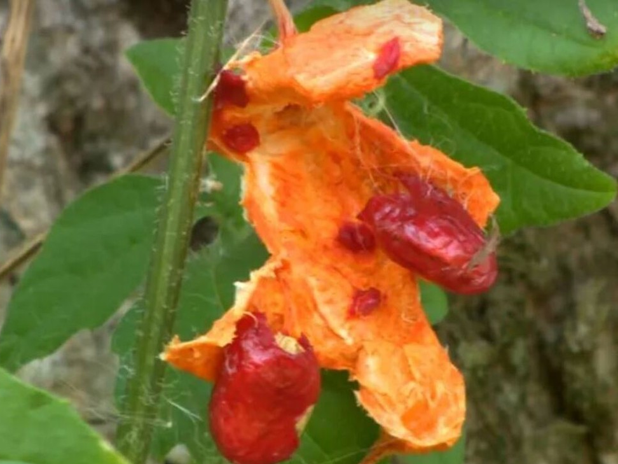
In this image, is the large red seed at (x=432, y=236) narrower than 2 cm?
(a) No
(b) Yes
(b)

Guess how far the large red seed at (x=432, y=236) is from the lens.
(a) 4 cm
(b) 14 cm
(c) 2 cm
(d) 8 cm
(b)

Depth to the green leaf at (x=498, y=148), please.
(a) 16 cm
(b) 8 cm
(a)

